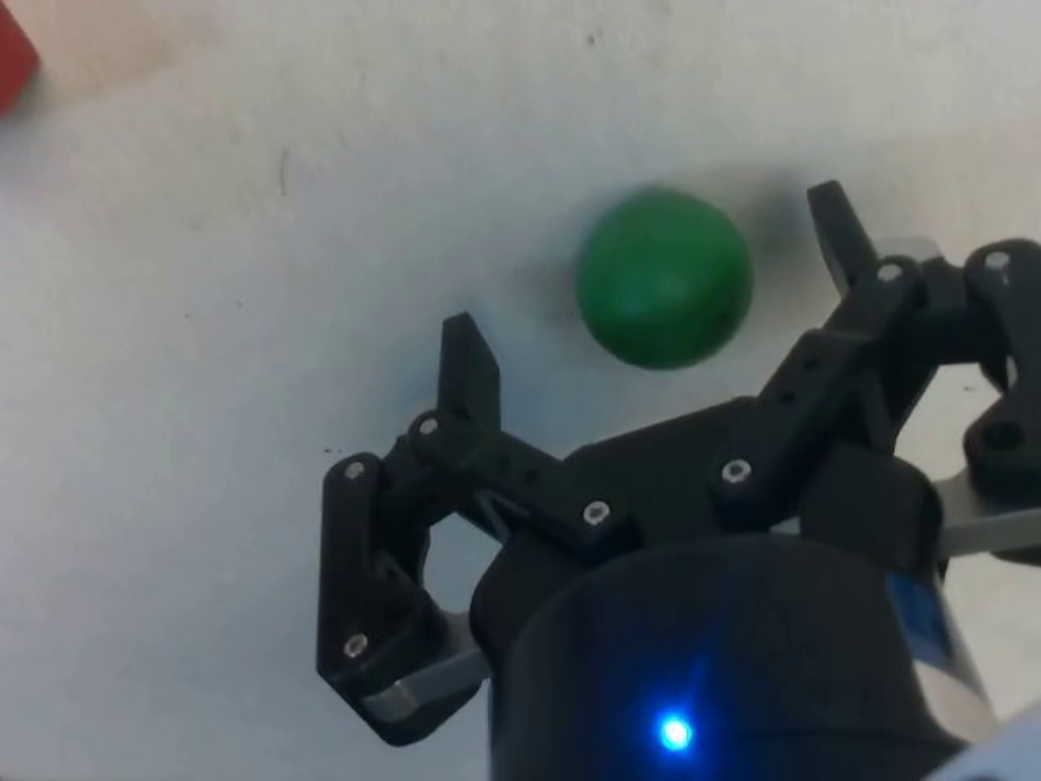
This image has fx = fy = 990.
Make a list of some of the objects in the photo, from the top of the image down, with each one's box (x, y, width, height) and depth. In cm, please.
- red block: [0, 0, 39, 114], 21.5 cm
- green ball: [576, 189, 177, 180], 22.4 cm

